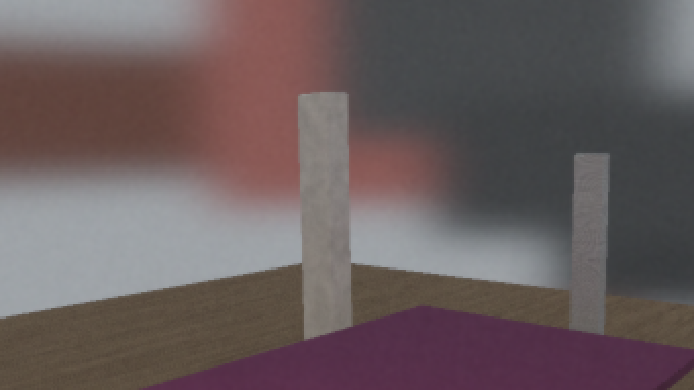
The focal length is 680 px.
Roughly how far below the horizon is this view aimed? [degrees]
3
